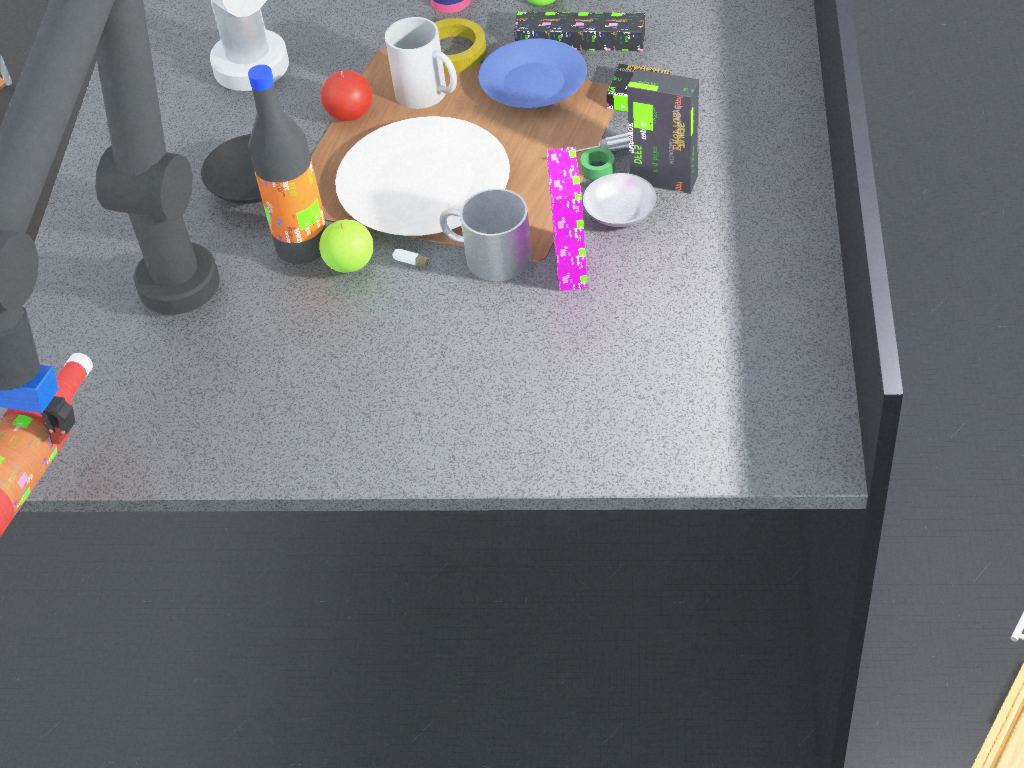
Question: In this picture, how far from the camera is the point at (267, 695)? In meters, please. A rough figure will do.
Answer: 2.8 m.

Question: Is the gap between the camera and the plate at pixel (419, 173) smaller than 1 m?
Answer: No.

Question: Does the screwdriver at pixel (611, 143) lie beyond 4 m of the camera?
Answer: No.

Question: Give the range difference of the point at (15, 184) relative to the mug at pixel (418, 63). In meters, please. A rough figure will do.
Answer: -0.6 m.

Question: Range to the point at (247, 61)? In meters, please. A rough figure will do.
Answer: 2.5 m.

